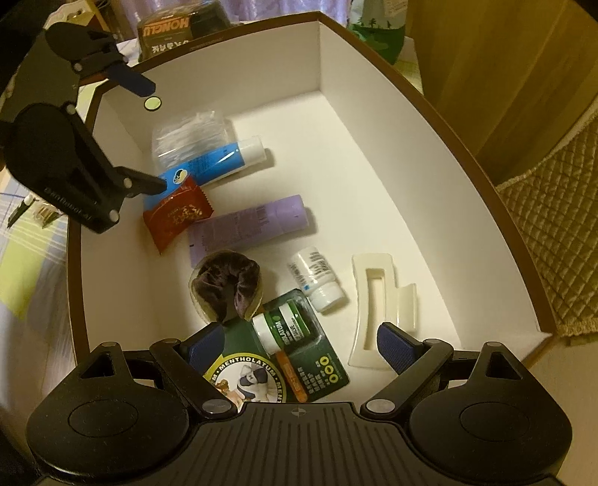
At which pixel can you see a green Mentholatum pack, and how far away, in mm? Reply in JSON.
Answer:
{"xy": [295, 337], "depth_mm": 196}

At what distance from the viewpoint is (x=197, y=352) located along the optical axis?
9.9cm

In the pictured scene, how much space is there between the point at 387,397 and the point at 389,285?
15.0cm

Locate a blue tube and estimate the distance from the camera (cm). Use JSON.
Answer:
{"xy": [220, 159], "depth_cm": 25.5}

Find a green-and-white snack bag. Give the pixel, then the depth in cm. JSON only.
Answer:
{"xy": [377, 33], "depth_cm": 26.4}

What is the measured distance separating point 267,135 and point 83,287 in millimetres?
244

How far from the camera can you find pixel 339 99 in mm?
274

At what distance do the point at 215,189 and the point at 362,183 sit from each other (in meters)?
0.149

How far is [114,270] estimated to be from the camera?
176 millimetres

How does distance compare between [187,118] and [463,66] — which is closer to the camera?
[187,118]

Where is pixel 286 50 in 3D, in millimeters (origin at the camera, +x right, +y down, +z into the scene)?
(-13, -228, 244)

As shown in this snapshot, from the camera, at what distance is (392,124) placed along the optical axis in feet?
0.655

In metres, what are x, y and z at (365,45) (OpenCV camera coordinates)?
(0.057, -0.180, 0.179)

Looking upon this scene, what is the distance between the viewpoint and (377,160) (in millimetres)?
254

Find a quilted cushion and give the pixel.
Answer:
(552, 231)

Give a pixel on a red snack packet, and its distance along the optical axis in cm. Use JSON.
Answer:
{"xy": [177, 217], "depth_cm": 23.8}

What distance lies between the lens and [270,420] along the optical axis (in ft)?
0.176

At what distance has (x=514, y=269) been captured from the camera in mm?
124

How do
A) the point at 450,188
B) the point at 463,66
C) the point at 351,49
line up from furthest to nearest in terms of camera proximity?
the point at 463,66
the point at 351,49
the point at 450,188

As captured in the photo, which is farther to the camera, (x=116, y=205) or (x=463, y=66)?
(x=463, y=66)

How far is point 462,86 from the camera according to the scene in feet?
1.493

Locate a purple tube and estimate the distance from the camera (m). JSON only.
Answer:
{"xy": [246, 224], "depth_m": 0.232}

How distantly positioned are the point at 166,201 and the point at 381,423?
24.8 centimetres
